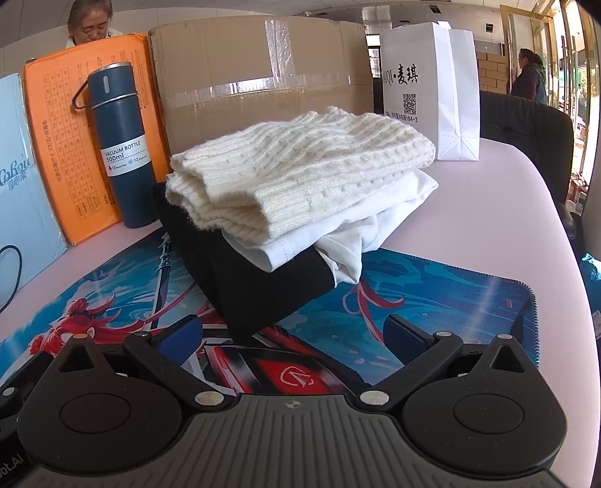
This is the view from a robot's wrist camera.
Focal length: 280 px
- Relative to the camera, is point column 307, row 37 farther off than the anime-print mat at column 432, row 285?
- yep
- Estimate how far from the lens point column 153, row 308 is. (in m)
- 0.197 m
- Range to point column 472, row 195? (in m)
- 0.310 m
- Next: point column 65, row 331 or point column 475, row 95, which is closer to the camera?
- point column 65, row 331
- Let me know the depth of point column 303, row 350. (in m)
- 0.152 m
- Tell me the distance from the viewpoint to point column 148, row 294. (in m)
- 0.212 m
